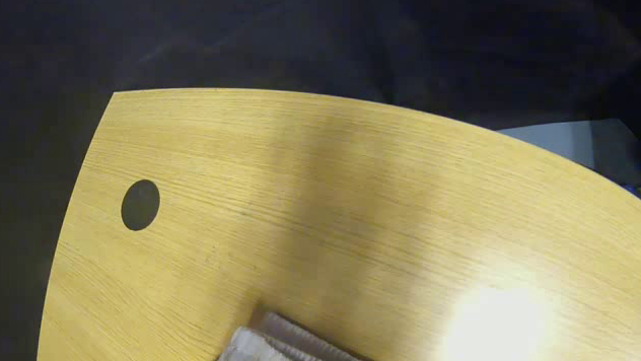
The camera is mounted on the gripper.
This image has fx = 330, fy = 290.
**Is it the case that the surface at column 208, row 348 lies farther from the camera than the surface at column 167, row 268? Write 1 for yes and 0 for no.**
0

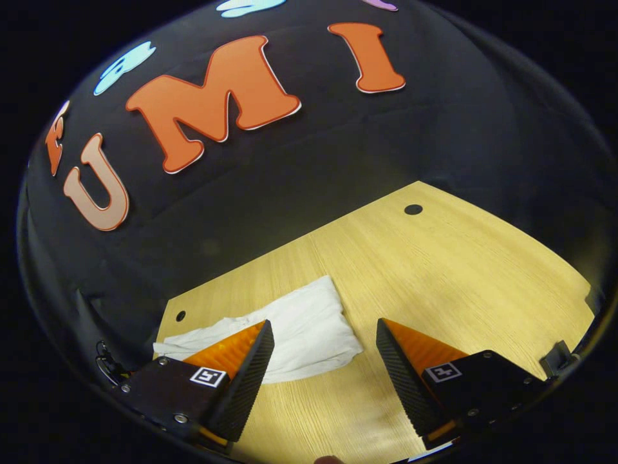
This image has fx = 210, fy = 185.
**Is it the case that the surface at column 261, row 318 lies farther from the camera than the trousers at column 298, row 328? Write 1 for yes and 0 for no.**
1

